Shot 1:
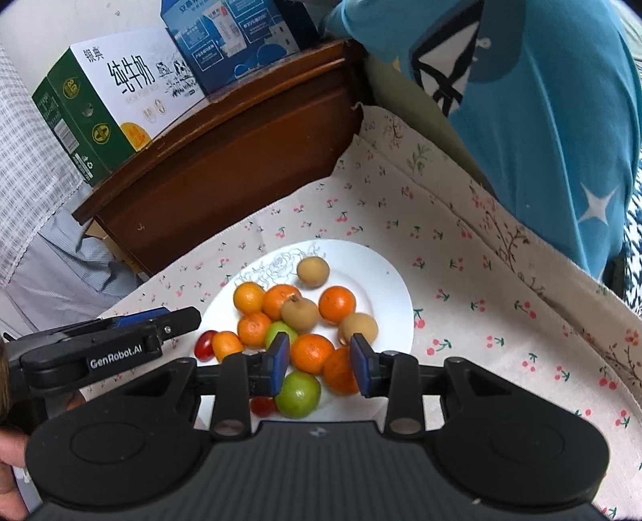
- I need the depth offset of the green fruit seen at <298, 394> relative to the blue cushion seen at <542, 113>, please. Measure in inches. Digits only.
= 3.9
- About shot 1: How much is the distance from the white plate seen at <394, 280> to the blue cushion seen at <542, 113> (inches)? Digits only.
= 6.7
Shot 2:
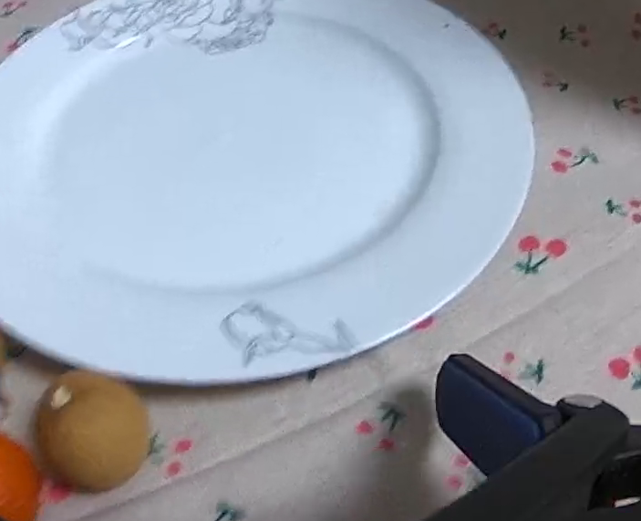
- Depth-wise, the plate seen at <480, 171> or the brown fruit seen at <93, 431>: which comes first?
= brown fruit
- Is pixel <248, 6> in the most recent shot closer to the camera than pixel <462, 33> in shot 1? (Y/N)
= N
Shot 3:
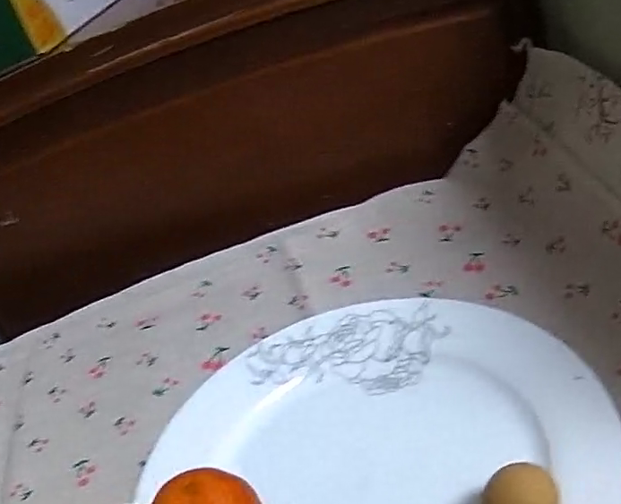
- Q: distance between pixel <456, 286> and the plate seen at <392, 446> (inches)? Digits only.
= 4.5
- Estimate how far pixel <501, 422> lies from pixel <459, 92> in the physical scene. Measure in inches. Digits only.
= 9.3
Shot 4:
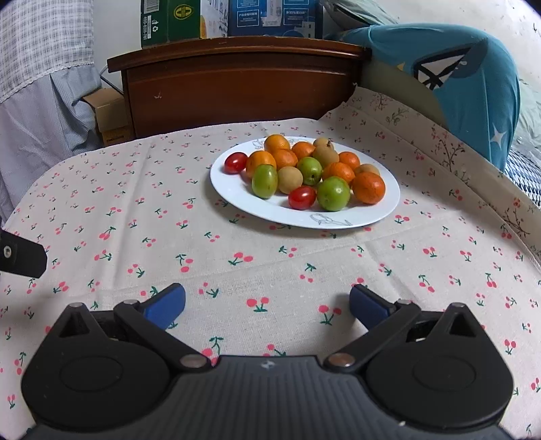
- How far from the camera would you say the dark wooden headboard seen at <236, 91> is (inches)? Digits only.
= 16.3
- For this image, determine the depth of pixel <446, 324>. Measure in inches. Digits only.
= 2.5
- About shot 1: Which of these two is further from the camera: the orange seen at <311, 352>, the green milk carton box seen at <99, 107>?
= green milk carton box
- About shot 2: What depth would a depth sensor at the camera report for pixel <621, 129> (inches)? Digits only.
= 9.2
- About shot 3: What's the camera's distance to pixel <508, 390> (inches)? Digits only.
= 11.1
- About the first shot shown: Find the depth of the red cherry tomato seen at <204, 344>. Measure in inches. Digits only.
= 9.9
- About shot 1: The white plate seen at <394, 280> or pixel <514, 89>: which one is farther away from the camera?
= white plate seen at <394, 280>
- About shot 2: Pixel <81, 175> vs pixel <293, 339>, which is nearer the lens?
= pixel <293, 339>
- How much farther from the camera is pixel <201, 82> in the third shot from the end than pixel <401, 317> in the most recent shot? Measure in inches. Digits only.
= 7.0
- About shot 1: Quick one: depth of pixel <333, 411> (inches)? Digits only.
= 7.3
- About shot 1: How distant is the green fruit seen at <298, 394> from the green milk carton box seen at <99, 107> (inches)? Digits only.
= 16.1
